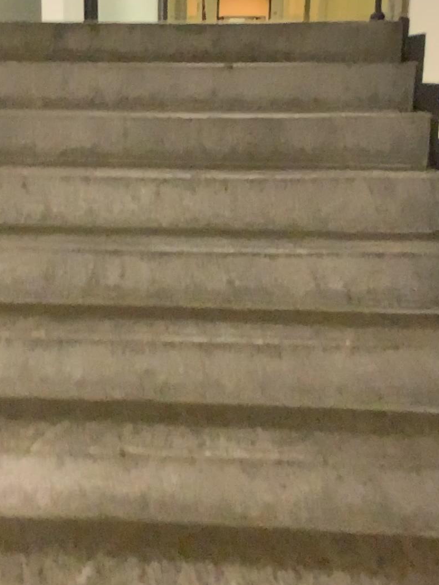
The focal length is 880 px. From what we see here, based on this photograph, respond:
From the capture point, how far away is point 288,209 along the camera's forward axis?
2.64m

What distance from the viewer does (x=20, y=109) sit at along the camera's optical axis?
2.95 m

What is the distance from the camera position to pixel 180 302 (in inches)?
93.0

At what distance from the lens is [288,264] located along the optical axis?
2.44 meters

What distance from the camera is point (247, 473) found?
6.27 feet

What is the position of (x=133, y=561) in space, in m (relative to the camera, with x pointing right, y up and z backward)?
(-0.17, -0.54, -1.77)

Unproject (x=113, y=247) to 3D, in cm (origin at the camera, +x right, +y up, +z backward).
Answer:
(-31, 13, -255)

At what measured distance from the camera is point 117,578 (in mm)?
1707

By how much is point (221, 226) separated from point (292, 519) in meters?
1.01

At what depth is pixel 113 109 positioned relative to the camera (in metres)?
2.96

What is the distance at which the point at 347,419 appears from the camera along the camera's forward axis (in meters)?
2.11

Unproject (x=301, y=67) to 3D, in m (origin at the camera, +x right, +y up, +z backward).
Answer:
(0.30, 0.82, -3.23)

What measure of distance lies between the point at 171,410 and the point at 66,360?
284 millimetres

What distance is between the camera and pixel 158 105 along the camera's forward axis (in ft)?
9.91
